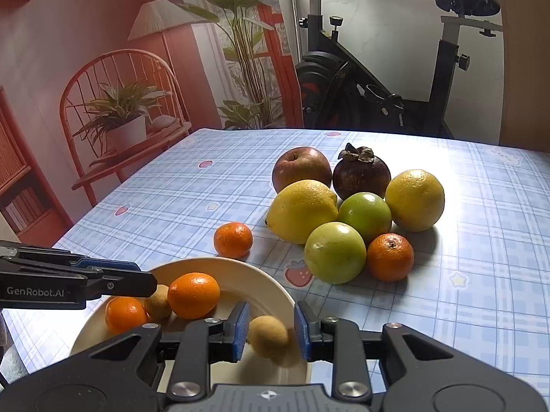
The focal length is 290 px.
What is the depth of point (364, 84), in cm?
93.4
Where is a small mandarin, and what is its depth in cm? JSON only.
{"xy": [193, 294], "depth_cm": 20.2}
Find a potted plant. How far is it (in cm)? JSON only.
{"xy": [119, 115], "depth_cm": 75.6}
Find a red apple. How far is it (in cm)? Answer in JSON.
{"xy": [299, 164], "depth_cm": 27.2}
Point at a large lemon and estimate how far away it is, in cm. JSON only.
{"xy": [414, 194], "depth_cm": 21.1}
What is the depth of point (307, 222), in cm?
23.2
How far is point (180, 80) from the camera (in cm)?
82.0
